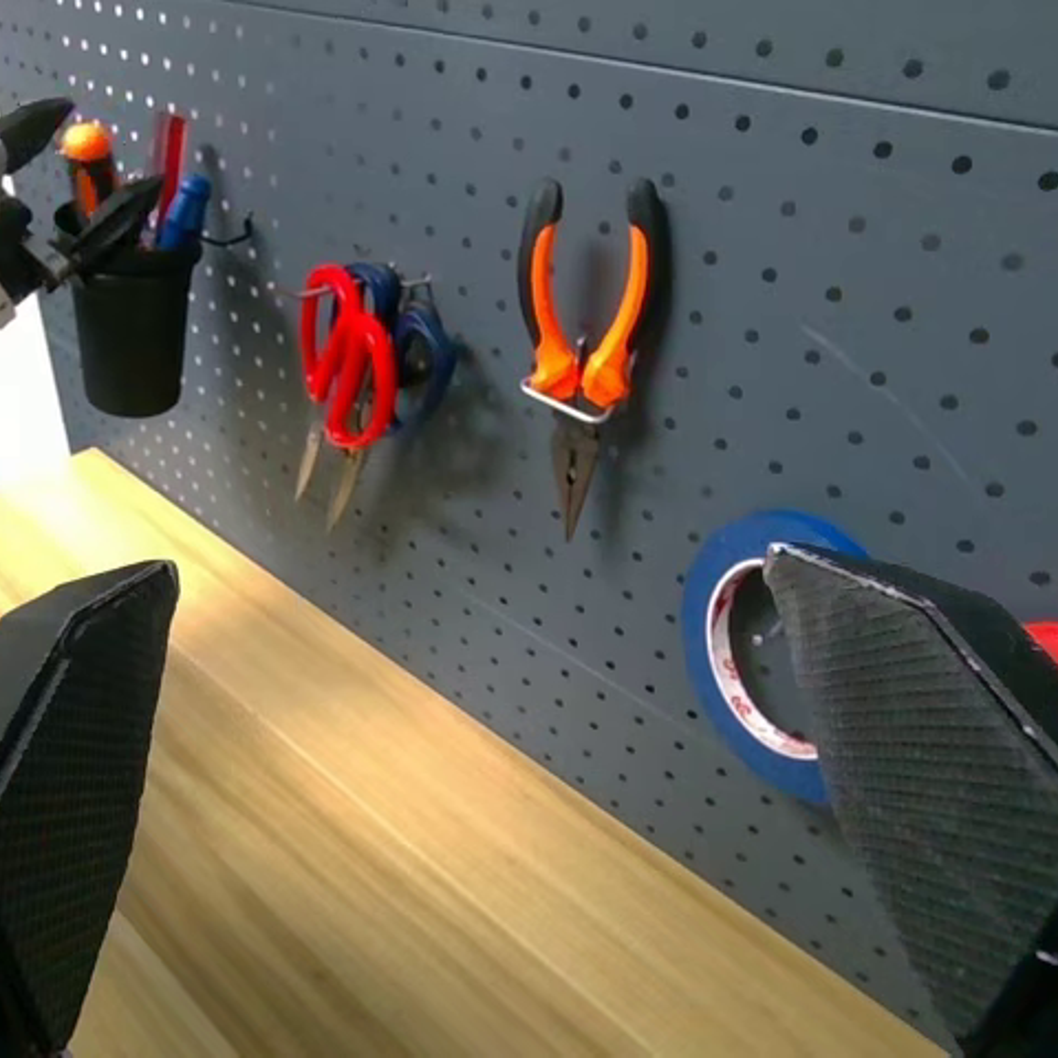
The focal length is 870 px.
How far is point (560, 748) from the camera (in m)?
0.531
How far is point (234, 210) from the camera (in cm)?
53.0
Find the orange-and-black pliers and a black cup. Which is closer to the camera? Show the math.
Orange-and-black pliers: pixel (587, 391), depth ≈ 37.1 cm
Black cup: pixel (131, 303), depth ≈ 48.9 cm
Depths: 37.1 < 48.9
Answer: orange-and-black pliers
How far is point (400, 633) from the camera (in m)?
0.602
